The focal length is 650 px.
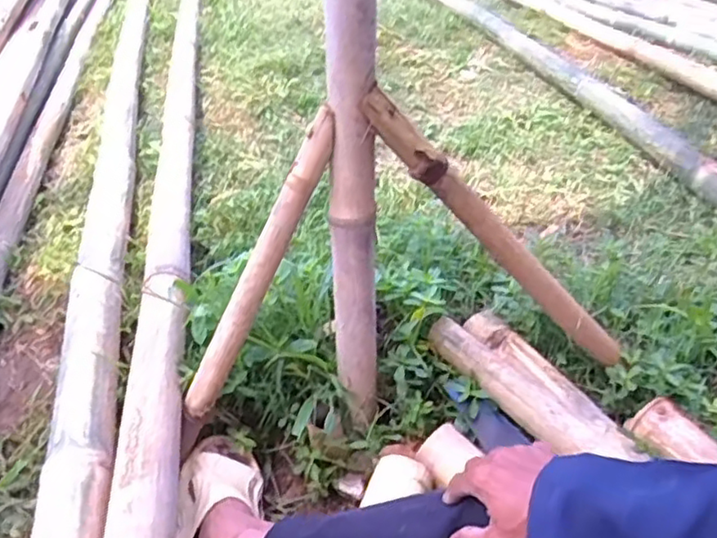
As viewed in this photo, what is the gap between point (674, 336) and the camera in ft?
3.188

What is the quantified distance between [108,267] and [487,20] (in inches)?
68.76

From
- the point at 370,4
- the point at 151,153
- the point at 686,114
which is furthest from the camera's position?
the point at 686,114

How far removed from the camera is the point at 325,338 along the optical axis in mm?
1009

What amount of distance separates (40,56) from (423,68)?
3.837ft

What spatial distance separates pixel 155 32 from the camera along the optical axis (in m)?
2.267

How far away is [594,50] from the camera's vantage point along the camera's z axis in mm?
2014

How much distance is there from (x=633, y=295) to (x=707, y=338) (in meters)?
0.134

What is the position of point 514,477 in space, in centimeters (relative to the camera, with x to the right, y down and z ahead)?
(13.1, 17.4, 54.3)

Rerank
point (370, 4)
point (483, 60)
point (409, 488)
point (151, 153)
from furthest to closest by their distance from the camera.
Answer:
point (483, 60) → point (151, 153) → point (409, 488) → point (370, 4)

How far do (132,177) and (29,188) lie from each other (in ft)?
0.765

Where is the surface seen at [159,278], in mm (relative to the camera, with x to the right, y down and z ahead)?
(-311, 15, 1021)

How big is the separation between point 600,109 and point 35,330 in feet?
4.620

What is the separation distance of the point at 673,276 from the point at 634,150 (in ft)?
1.712

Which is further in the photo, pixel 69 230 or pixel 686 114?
pixel 686 114

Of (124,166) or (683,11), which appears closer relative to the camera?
(124,166)

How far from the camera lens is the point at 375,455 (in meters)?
0.906

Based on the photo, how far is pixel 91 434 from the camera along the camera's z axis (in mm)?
840

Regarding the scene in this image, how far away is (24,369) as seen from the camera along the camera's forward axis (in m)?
1.039

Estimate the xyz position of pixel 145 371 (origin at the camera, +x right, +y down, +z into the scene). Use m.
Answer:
(-0.281, 0.136, 0.863)

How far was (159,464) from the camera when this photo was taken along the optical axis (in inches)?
29.29

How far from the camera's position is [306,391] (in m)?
0.974
